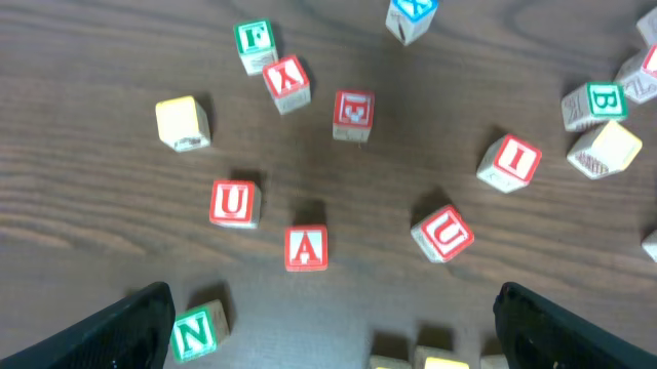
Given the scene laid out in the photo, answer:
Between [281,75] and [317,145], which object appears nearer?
[281,75]

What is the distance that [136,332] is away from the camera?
0.078m

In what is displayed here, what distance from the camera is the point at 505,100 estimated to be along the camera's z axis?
0.977 ft

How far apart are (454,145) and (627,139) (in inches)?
5.05

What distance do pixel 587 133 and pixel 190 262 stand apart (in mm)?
344

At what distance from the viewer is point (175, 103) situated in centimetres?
25.9

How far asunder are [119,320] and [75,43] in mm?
342

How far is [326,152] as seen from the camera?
0.934 ft

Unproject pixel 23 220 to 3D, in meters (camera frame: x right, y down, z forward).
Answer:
(-0.250, 0.029, 0.268)

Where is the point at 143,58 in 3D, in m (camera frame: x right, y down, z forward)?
(-0.172, -0.116, 0.303)

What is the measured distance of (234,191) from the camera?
0.245m

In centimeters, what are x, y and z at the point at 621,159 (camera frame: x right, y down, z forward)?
(22.4, -2.0, 25.4)

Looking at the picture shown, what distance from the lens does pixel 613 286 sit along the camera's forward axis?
26.3 cm

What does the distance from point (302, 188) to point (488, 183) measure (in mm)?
156

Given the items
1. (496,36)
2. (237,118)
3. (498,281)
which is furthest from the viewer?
(496,36)

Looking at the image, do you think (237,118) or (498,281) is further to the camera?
(237,118)

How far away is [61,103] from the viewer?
0.292 m

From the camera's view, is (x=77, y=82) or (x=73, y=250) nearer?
(x=73, y=250)

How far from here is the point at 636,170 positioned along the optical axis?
0.285 metres

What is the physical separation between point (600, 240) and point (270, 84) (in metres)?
0.297

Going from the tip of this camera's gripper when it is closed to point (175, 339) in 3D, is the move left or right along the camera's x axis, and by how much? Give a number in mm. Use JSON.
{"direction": "left", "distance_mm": 104}

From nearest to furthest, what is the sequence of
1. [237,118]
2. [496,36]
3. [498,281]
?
[498,281]
[237,118]
[496,36]

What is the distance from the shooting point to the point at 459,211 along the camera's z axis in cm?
27.5

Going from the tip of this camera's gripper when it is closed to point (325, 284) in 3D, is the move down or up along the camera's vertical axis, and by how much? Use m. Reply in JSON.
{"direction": "down", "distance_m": 0.044}

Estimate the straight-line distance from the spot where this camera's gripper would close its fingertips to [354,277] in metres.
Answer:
0.173

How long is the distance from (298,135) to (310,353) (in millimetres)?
174

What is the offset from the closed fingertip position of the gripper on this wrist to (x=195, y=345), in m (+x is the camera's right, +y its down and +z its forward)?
(-0.089, 0.074, 0.126)
